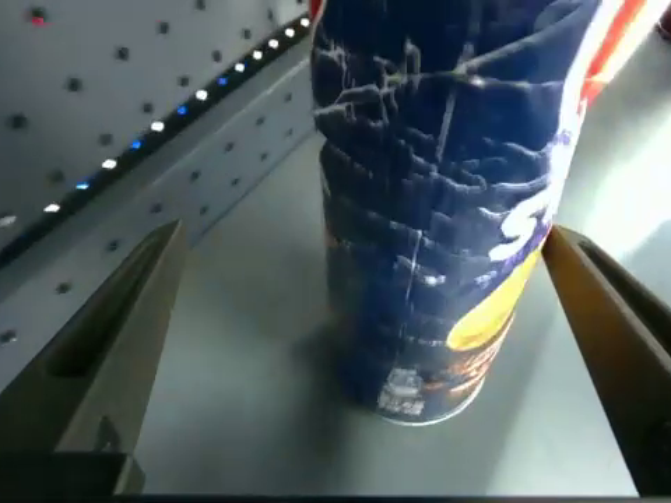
Tell me which of the point at 220,289 and the point at 537,425 sits nearer to the lens. Reply in plain English. Of the two, the point at 220,289 and the point at 537,425, the one nearest the camera is the point at 537,425.
Tell me which of the point at 659,199 and the point at 443,249 sits nearer to the lens. Reply in plain English. Of the two, the point at 659,199 and the point at 443,249, the one nearest the camera is the point at 443,249.
Tell me which of the point at 329,442 and the point at 536,324 sits nearer to the lens. Reply in plain English. Of the two, the point at 329,442 and the point at 536,324, the one nearest the camera is the point at 329,442.
how far is it the point at 536,324 to the point at 220,289
I need it in inches. Reply in plain English. As the crow flies, the point at 536,324 to the point at 220,289 is 6 in.
what depth is the point at 485,389 at
I need it in inches. Reply in plain English. The depth of the point at 485,389 is 7 in.
Estimate the true distance between the point at 443,249 and the point at 329,442. I need it in inches. Reply in plain English. Taking depth into account, the point at 443,249 and the point at 329,442 are 4 in apart.
Kindly provide the distance between the point at 659,199 and the point at 485,389. I need it in inches. Reply in plain English. Measured in 3D, the distance from the point at 659,199 to the point at 485,389 is 6 in.
